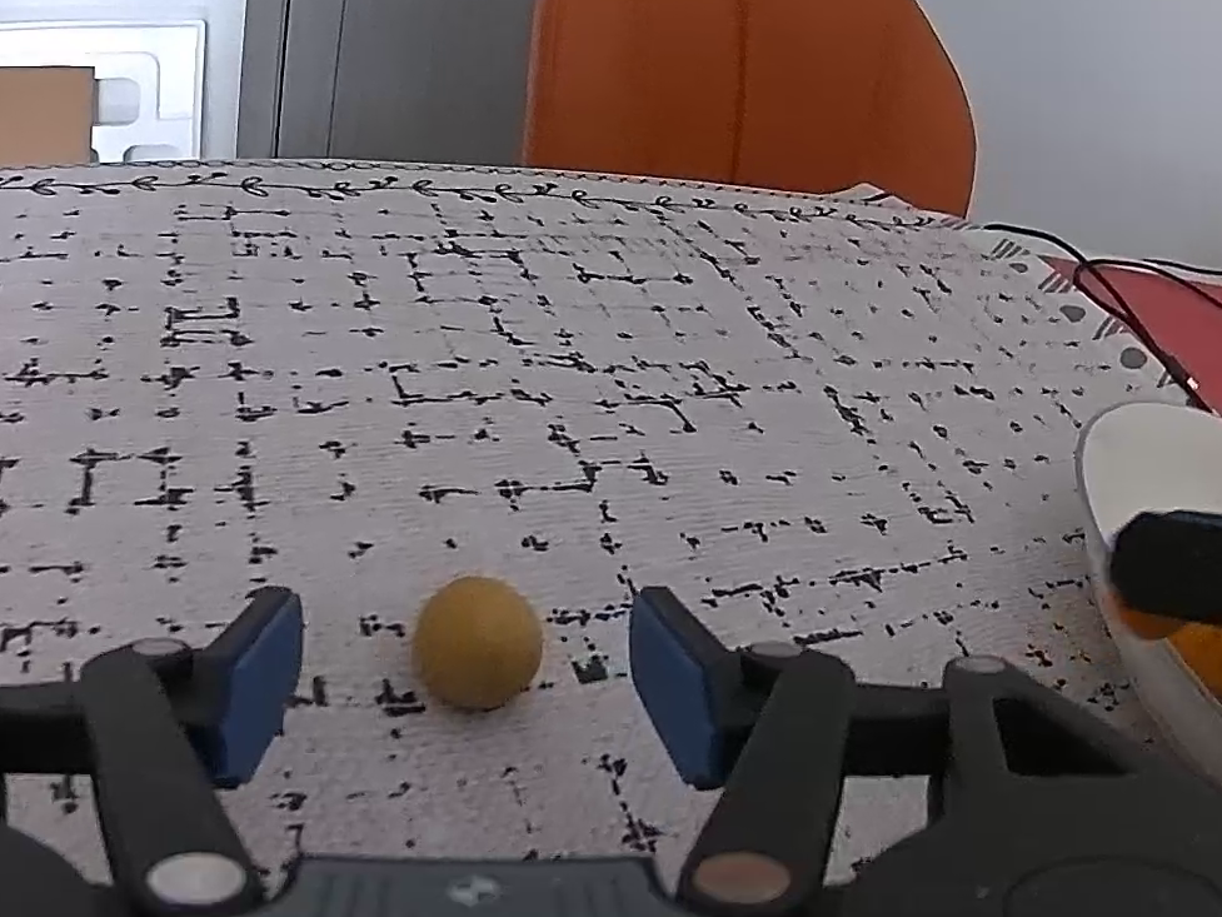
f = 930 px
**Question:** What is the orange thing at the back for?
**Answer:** It looks like a chair, which is normally used for sitting on.

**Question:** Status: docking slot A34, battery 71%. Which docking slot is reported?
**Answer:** Slot A34

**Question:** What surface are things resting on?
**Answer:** They are on a table covered with a white cloth that has a black dashed pattern.

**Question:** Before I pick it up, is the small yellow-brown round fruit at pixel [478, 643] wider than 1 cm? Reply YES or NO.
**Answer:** YES

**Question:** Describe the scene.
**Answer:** A small yellow-brown ball-shaped object sits between the open, blue-padded jaws of a gripper, on a white cloth with a broken black line pattern. A white container with something orange in it is at the right edge, next to black cables. Behind the table are an orange chair back, a grey panel and a pale wall.

